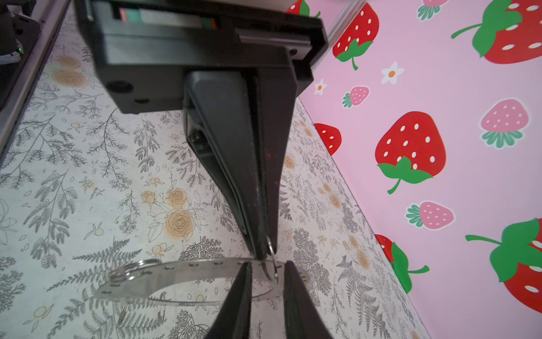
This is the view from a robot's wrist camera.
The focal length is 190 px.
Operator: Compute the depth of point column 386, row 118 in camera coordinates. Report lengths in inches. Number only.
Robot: 23.3
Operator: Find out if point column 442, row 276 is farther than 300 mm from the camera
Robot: Yes
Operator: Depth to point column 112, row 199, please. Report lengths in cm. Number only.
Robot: 25.2
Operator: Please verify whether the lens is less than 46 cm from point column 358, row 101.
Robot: No
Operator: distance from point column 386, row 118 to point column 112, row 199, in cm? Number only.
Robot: 69.2
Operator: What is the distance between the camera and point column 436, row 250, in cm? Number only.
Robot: 47.9
